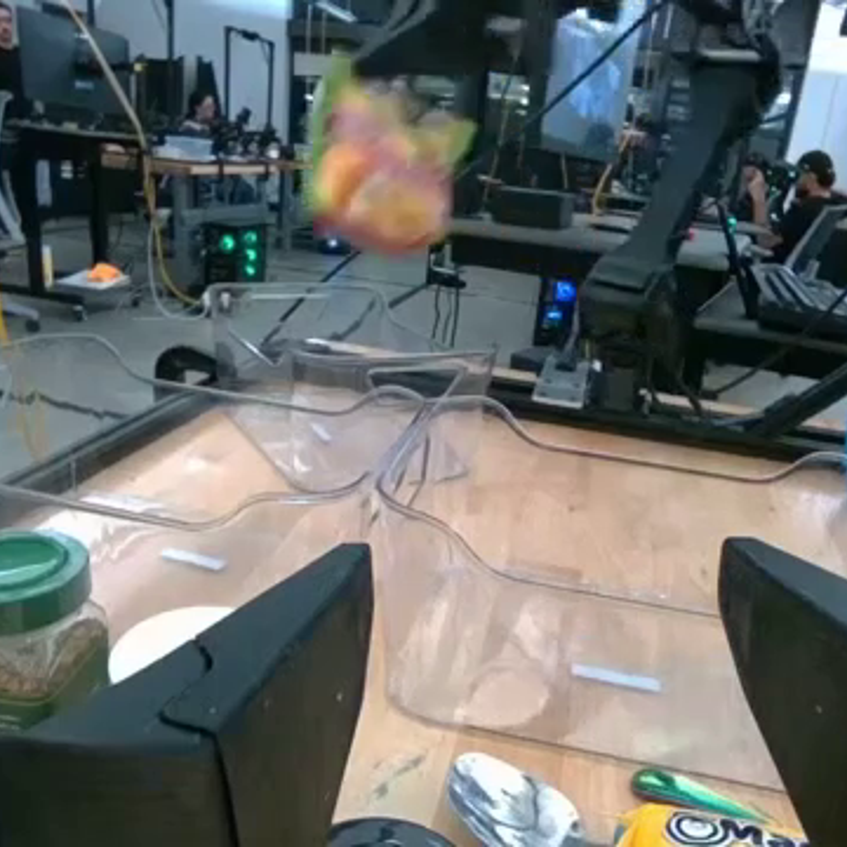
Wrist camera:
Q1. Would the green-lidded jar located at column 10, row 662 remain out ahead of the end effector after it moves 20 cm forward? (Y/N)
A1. N

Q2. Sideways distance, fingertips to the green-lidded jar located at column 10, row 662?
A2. Left: 0.150 m

